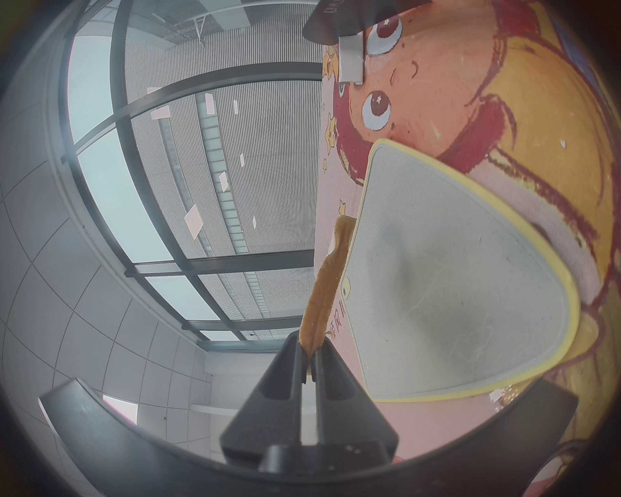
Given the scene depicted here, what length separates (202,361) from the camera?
8.466 ft

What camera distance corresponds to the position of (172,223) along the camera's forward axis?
124.3cm

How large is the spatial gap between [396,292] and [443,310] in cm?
5.4

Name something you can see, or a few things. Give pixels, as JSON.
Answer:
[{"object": "bread", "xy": [326, 287]}]

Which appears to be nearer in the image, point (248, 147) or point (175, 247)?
point (248, 147)

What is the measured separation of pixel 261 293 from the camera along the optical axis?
2036mm

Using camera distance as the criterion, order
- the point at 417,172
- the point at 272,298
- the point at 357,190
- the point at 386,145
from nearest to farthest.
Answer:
the point at 417,172 → the point at 386,145 → the point at 357,190 → the point at 272,298

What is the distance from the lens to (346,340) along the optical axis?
11.79 inches

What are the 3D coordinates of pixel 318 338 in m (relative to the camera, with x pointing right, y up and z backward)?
(0.004, -0.044, -0.076)

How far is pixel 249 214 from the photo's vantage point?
133.5 centimetres

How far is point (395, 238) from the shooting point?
0.135 metres

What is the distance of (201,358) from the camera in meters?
2.578

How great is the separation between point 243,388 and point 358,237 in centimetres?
387.0

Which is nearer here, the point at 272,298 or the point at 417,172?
the point at 417,172

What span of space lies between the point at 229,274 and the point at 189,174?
1095 mm

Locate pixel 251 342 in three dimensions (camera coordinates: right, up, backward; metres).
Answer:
(-1.062, -1.705, -2.719)

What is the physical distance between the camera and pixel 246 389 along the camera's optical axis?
2.555m

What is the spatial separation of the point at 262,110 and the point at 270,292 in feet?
6.139
